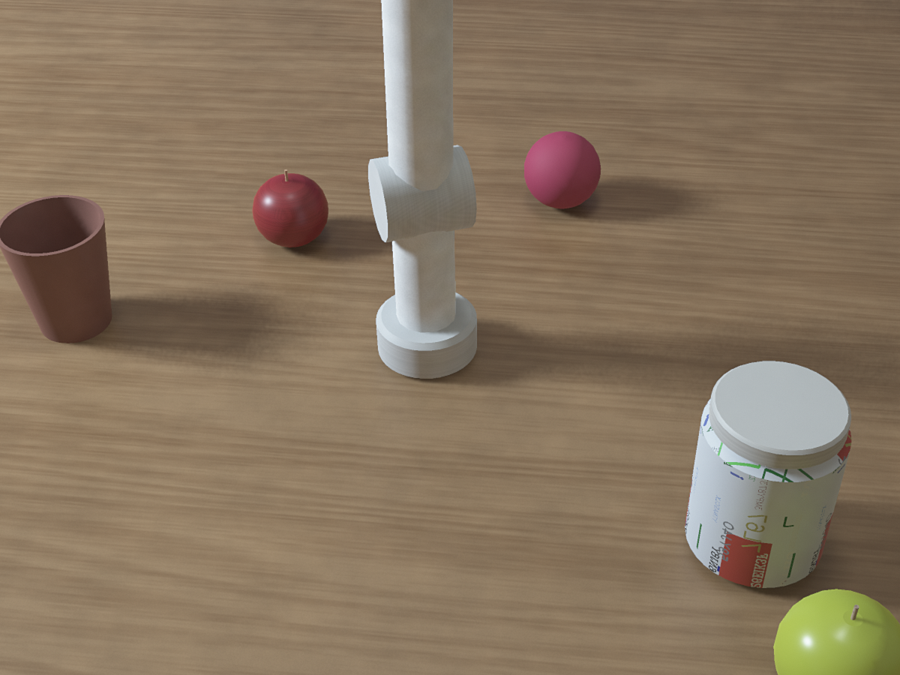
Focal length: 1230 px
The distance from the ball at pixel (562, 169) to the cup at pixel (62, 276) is 41.3 cm.
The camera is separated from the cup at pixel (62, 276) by 90.5 cm.
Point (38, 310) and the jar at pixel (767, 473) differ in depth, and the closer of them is the jar at pixel (767, 473).
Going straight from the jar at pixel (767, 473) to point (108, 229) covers 63.2 cm.
